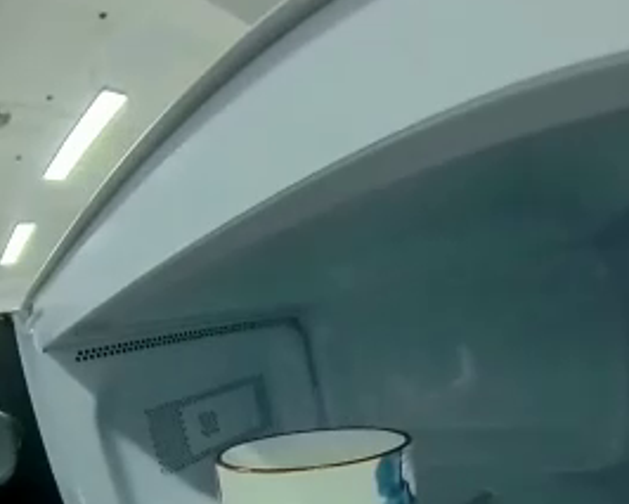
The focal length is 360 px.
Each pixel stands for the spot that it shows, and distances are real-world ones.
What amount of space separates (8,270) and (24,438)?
5.467 metres

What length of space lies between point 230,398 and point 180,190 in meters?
0.257

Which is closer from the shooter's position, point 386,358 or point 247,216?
point 247,216

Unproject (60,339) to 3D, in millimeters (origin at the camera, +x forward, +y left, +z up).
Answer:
(154, 130, -37)

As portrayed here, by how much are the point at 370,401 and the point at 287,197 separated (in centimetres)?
31.8

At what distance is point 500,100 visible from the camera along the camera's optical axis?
50 mm

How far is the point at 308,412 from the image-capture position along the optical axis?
0.345 m

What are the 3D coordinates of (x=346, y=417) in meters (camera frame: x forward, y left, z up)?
(0.348, -0.037, -0.171)

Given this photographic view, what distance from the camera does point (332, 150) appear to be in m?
0.062

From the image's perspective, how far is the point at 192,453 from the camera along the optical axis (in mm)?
241

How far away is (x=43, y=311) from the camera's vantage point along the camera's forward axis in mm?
154

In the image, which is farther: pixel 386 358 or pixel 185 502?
pixel 386 358

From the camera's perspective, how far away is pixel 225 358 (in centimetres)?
29.3

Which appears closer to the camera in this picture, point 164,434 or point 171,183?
point 171,183

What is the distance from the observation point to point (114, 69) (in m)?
2.834

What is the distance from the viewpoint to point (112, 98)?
227.9 centimetres

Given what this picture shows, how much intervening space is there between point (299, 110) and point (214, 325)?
0.809ft
